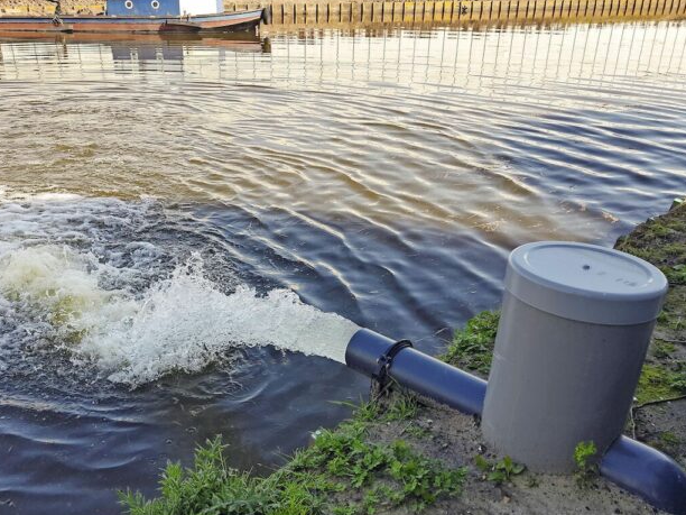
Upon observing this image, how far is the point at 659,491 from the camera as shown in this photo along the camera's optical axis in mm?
2807

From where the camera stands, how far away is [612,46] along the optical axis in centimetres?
3269

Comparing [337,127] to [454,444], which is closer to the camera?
[454,444]

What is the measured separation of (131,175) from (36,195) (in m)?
1.67

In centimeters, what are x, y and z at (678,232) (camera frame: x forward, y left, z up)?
(657, -368, 27)

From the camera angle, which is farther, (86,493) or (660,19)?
(660,19)

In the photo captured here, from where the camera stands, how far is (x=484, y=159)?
11.5 meters

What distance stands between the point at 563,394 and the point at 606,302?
525 millimetres

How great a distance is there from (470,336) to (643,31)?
4711cm

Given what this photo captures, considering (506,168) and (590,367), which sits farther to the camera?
(506,168)

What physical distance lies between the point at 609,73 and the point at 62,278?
22115mm

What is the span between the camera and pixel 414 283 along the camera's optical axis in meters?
6.75

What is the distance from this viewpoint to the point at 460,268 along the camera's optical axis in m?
7.12

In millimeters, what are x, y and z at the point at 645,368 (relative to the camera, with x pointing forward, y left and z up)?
(4090, -2077, -766)

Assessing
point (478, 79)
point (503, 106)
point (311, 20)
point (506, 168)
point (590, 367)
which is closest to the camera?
point (590, 367)

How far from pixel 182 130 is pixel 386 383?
36.6 ft

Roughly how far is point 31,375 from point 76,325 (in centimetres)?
75

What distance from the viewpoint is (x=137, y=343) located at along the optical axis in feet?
17.4

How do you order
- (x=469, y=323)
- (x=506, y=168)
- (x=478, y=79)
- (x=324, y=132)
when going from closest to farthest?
(x=469, y=323) → (x=506, y=168) → (x=324, y=132) → (x=478, y=79)

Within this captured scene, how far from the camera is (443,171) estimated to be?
10.8 meters

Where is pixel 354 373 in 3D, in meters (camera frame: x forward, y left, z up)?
(5.18, -0.10, -1.03)

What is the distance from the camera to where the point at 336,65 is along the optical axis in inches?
949

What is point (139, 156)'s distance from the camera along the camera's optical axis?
11.4 meters
